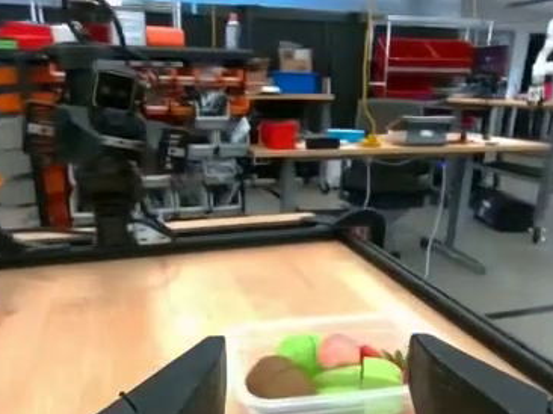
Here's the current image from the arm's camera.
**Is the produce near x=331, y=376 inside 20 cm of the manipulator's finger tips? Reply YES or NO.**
NO.

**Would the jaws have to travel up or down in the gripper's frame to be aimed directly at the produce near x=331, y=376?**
Down.

